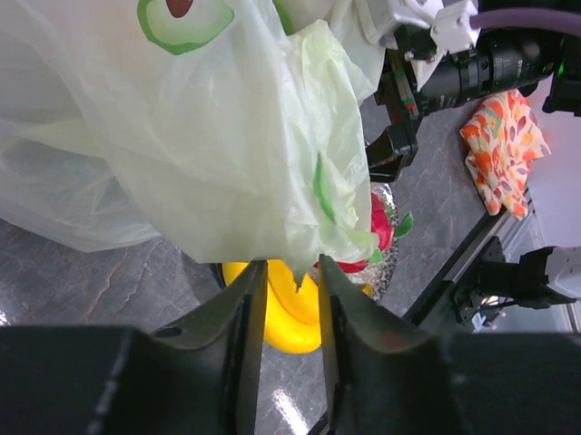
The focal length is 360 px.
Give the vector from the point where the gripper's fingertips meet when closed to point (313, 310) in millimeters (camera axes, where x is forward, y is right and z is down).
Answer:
(181, 18, 67)

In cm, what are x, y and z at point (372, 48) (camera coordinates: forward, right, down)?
(21.4, 4.7, -10.3)

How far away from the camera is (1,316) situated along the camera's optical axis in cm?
25.5

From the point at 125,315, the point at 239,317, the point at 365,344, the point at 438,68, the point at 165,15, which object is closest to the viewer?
the point at 365,344

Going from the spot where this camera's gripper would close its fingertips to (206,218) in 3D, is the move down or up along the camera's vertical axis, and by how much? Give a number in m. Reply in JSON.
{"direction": "up", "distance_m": 0.019}

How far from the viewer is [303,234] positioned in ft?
0.433

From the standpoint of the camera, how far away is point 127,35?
115mm

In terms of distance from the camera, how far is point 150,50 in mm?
116

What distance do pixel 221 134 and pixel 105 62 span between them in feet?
0.145

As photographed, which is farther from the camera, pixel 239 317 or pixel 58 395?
pixel 239 317

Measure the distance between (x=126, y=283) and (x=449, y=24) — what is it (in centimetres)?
30.4

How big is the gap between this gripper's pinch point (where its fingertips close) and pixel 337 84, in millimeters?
78

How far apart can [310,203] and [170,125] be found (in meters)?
0.057

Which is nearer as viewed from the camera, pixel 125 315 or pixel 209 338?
pixel 209 338

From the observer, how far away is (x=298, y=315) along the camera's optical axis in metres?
0.331

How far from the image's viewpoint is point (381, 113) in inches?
20.32

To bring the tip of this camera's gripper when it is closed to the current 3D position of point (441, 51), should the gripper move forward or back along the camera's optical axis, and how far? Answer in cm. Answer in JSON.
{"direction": "forward", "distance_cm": 6.3}

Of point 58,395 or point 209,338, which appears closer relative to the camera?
point 58,395

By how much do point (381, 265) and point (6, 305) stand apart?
0.396m

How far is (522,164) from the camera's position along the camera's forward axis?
2.477ft

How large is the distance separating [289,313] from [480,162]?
0.494 meters

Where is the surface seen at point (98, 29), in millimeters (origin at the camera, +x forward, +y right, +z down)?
(115, -64, -62)

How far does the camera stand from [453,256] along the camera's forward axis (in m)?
0.622

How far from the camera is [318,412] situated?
1.400ft

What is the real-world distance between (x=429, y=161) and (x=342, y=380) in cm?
56.6

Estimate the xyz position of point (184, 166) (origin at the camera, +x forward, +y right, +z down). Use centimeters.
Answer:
(12.4, -3.9, -1.8)

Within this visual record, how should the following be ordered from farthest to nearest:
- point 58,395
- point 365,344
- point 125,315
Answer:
point 125,315 → point 365,344 → point 58,395
